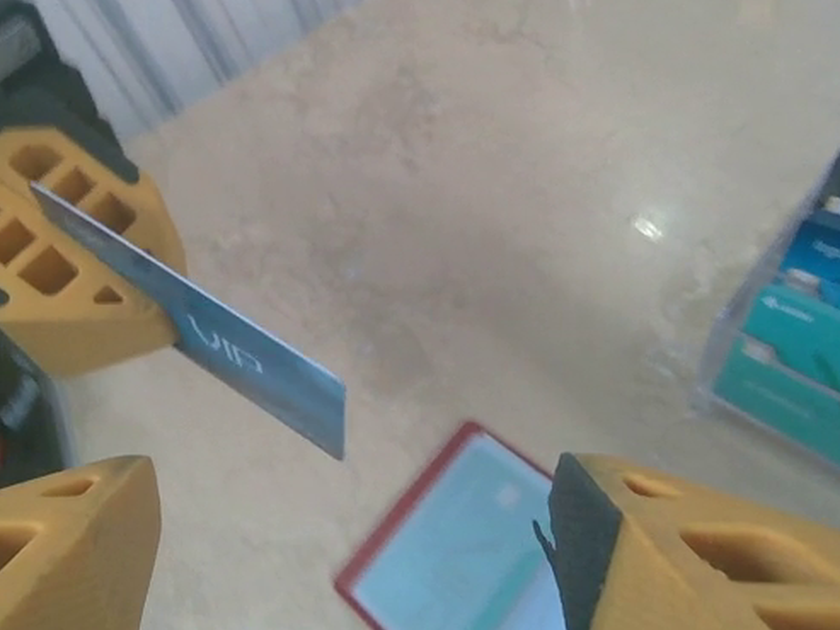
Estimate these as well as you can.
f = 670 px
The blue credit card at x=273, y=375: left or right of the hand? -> Left.
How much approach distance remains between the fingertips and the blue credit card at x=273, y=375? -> 0.050 metres.
